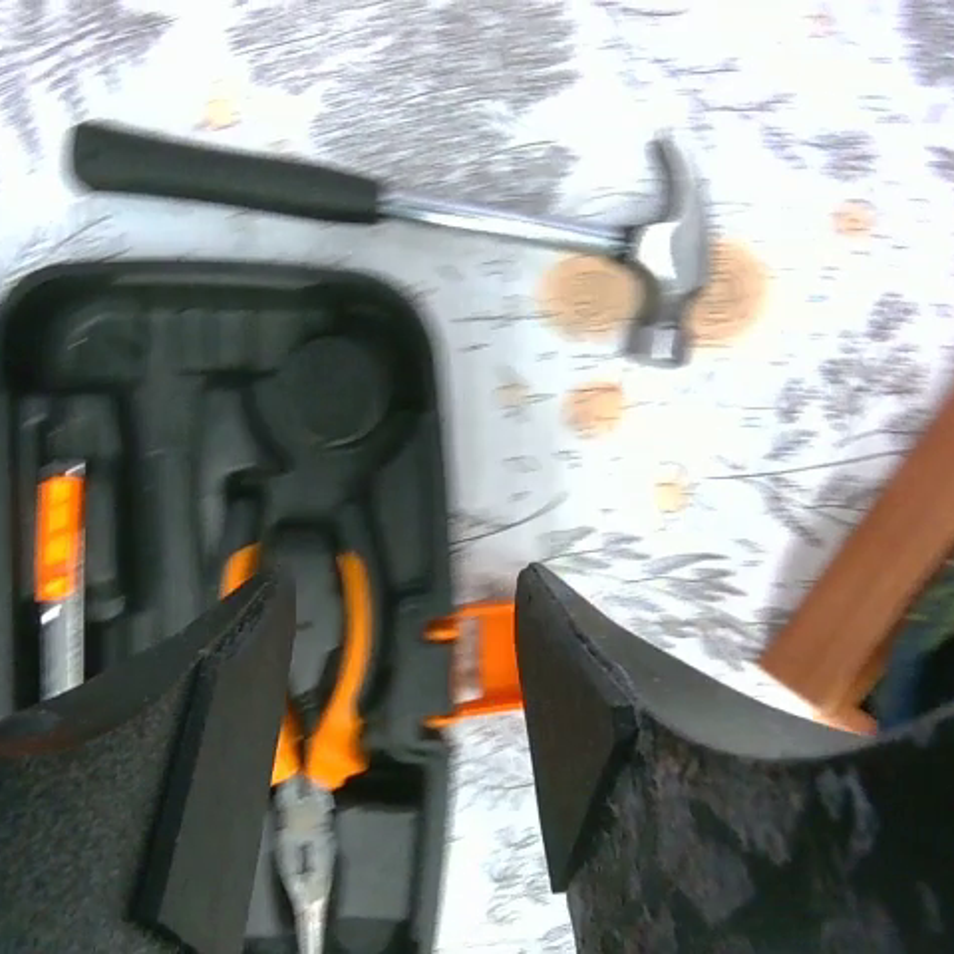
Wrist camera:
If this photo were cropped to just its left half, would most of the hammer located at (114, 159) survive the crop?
yes
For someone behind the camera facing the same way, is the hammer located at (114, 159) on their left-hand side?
yes
